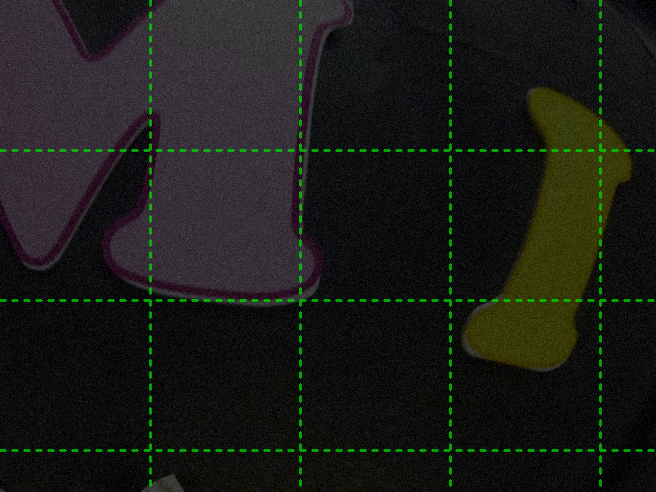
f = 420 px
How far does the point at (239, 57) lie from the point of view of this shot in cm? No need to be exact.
29 centimeters
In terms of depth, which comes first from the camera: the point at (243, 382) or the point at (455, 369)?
the point at (243, 382)
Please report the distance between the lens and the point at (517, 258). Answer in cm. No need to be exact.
39 centimeters
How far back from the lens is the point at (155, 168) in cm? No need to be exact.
27 centimeters
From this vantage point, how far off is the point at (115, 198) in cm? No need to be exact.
26 centimeters
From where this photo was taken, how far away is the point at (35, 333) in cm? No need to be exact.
26 centimeters
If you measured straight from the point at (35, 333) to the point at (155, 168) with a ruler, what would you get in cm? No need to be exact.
18 centimeters
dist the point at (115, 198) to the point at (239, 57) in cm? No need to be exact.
16 centimeters
